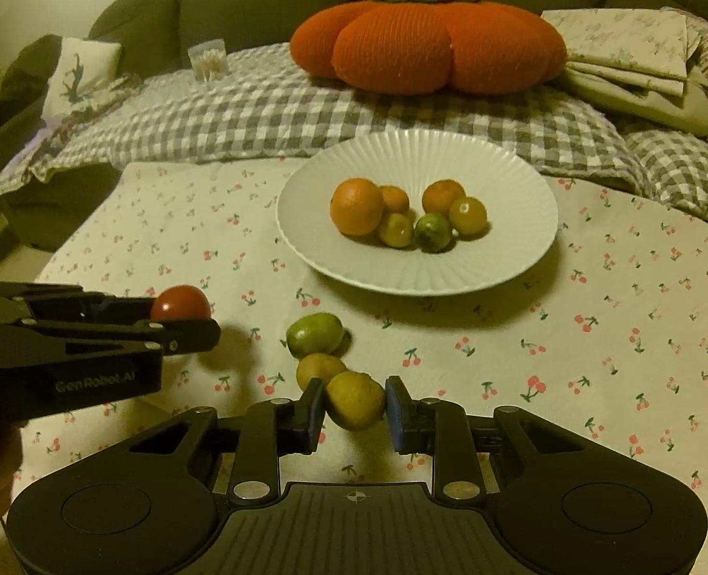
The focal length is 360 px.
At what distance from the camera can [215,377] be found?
0.695 feet

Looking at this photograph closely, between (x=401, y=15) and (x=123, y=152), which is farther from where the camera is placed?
(x=123, y=152)

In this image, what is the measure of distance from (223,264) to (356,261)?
0.120 metres

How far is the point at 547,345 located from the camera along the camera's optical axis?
19.9cm

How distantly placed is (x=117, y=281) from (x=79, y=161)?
43.6 centimetres

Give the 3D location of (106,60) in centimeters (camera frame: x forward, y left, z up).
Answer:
(79.2, 82.4, 76.7)

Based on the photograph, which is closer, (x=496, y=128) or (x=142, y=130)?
(x=496, y=128)

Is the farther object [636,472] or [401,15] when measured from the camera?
[401,15]

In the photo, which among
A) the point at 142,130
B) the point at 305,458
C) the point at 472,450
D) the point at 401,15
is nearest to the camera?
the point at 472,450

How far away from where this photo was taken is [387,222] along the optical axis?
0.253m

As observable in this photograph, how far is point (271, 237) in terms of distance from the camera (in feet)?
0.955

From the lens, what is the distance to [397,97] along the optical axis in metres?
0.362

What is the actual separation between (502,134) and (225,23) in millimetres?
888

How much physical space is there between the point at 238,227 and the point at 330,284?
121 mm

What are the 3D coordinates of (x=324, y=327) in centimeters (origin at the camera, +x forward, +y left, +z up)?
(20.7, 1.7, -2.3)

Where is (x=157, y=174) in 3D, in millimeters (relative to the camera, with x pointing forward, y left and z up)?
(427, 273, 159)

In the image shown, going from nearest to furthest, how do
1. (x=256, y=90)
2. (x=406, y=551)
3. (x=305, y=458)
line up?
(x=406, y=551)
(x=305, y=458)
(x=256, y=90)

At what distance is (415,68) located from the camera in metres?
0.302

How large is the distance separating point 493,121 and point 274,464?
375 millimetres

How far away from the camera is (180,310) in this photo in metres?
0.181

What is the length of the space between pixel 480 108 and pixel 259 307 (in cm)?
30.8

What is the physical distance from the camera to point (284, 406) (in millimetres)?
102

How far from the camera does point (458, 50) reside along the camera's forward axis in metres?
0.288
